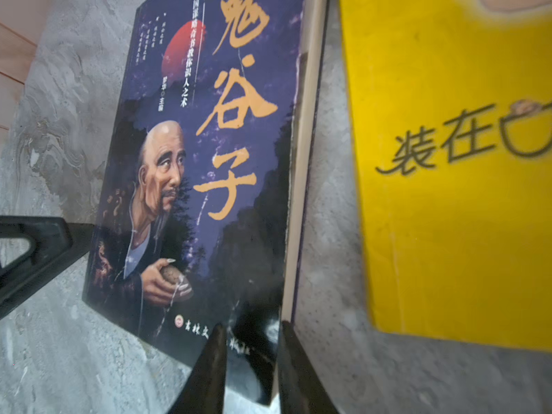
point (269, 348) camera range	0.092 metres
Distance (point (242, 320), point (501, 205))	0.097 metres
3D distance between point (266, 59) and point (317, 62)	0.024 metres
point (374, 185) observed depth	0.090 metres
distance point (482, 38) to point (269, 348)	0.127 metres
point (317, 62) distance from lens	0.107 metres
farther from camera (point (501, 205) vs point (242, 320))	point (242, 320)
